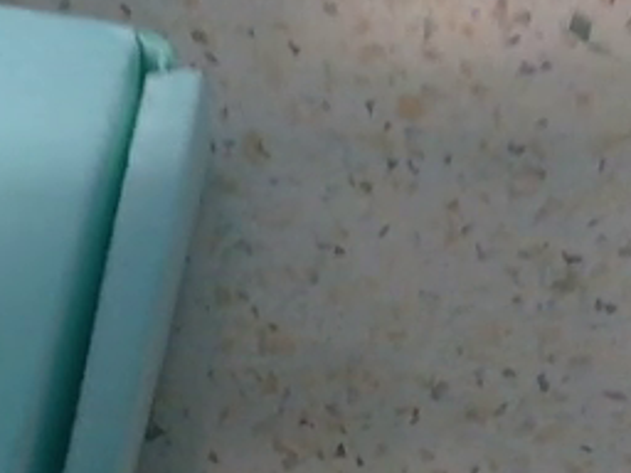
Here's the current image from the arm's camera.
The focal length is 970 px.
Taking depth into account, what's the distance between pixel [306, 92] and pixel [481, 392]? Report lengths in inches. A rough figure will do. Number only.
2

Where along the depth axis is pixel [361, 30], counting from the camera? Report lengths in inches. A rough figure will do. Number only.
6

depth of pixel [1, 316]
Report lengths in inches. A rough figure will do. Number only.
4

distance from camera to pixel [250, 60]? Report lengths in inches. A rough figure will do. Number only.
6

